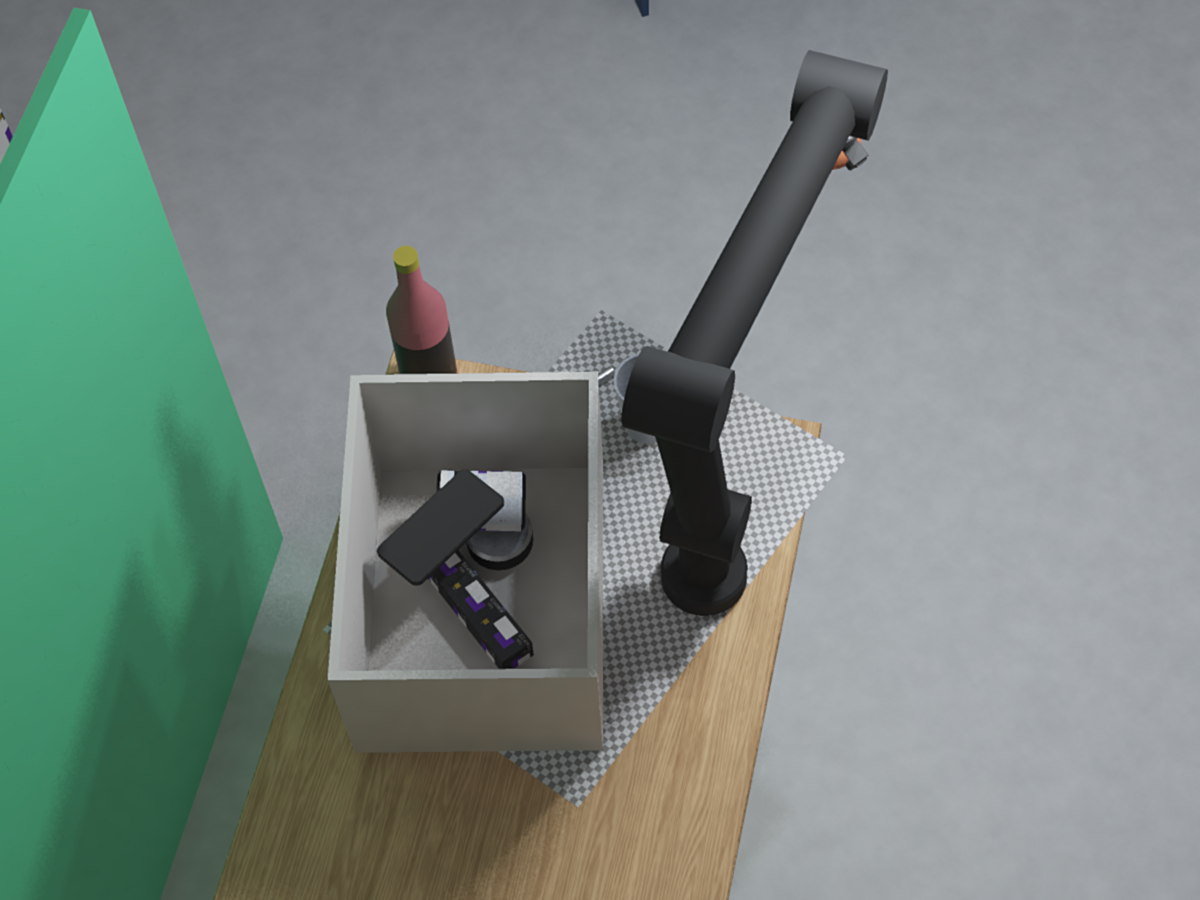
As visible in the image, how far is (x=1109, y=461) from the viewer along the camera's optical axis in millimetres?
3360

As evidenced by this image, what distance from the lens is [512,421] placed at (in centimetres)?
248.2

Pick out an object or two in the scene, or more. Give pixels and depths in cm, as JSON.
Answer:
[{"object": "box", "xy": [482, 613], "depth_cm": 244.0}, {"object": "phone", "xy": [440, 527], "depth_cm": 240.5}]

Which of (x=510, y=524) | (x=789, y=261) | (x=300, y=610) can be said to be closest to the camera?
(x=510, y=524)

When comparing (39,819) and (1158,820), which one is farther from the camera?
(1158,820)

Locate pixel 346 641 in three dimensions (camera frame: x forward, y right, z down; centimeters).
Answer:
(227.8, -29.1, 22.0)

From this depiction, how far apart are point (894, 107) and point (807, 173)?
172.1 centimetres

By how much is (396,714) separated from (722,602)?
17.03 inches

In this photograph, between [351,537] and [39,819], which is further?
[39,819]

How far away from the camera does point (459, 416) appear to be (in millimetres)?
2472

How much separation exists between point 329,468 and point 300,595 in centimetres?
24.2

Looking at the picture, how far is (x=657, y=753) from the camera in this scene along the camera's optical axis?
94.01 inches

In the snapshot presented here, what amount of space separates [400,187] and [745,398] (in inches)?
50.20

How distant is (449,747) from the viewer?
2.38 metres

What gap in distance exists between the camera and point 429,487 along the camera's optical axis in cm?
257.6

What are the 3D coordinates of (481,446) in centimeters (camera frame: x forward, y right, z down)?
(253.6, -15.1, -0.4)

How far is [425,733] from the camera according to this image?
2346 millimetres

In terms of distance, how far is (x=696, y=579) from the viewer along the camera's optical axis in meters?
2.44
